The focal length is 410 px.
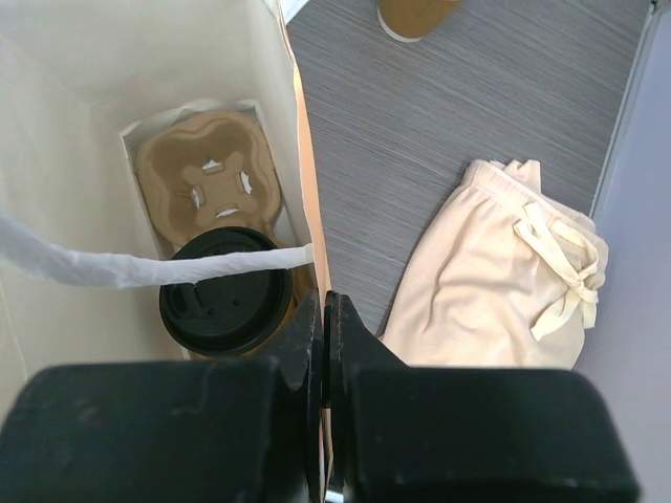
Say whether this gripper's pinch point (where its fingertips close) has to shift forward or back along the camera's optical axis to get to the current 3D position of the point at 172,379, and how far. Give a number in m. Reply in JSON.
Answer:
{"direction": "back", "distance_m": 0.115}

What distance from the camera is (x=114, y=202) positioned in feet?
0.874

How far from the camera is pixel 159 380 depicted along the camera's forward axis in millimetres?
34

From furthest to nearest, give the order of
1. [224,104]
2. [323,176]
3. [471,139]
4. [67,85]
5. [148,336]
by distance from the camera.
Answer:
[471,139] > [323,176] > [224,104] > [148,336] > [67,85]

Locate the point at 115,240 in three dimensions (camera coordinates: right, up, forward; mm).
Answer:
(-141, 7, 260)

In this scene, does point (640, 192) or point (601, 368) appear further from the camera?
point (640, 192)

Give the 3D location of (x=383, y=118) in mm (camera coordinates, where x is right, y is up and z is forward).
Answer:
(47, 135, 420)

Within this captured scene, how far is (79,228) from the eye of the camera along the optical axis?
0.223 metres

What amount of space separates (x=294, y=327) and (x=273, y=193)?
0.202 m

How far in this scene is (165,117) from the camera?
29.4 cm

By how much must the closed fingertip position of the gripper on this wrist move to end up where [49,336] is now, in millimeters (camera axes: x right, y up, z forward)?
(-130, -22, 38)

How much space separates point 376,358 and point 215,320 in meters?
0.173

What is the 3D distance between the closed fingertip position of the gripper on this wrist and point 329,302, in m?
0.022

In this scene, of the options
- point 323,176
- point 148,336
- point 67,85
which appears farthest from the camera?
point 323,176

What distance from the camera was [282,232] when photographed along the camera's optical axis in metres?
0.303

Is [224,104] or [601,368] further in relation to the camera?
[601,368]

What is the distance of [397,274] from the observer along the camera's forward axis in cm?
41.3

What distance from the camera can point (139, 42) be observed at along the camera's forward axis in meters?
0.224

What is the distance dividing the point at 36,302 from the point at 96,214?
76 millimetres

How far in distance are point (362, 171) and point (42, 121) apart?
271mm

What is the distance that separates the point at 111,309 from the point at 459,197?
0.318 m

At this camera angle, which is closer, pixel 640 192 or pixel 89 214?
pixel 89 214

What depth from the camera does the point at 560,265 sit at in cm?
41.2

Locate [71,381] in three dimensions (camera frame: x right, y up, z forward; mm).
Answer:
(-22, -11, 34)

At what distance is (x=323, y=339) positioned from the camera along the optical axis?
0.098 metres

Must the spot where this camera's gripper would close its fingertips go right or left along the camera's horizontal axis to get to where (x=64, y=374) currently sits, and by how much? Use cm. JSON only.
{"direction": "left", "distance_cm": 2.0}

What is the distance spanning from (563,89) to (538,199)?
15.4cm
